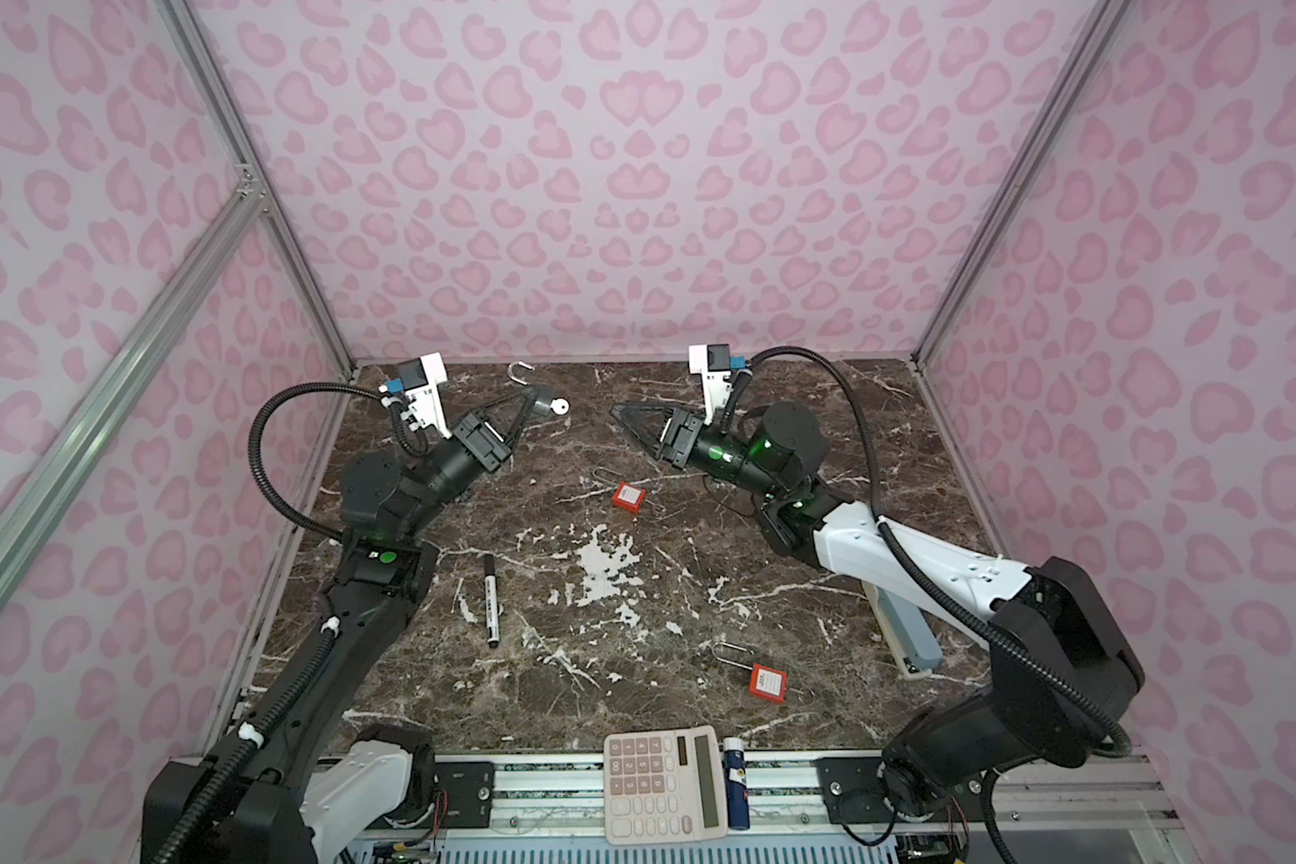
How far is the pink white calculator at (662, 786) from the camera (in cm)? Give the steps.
Edges: (602, 791), (723, 781)
Real size ~ 14.7 cm
Size in the image = sqrt((723 - 602)**2 + (791 - 781)**2) = 121 px
Focal length ~ 610 px
Distance = focal length * real size / size in the image = 610 * 14.7 / 121 = 74.1 cm
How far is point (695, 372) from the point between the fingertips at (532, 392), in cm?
18.4
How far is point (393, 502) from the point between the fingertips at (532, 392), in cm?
20.2
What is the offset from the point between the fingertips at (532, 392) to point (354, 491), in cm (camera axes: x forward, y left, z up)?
-14.0, 14.2, -9.2
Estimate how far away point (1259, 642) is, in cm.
64.7
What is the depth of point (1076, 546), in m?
0.893
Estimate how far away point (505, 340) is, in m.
1.237
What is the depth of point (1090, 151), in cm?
85.1
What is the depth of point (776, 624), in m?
0.889
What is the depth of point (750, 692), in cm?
81.7
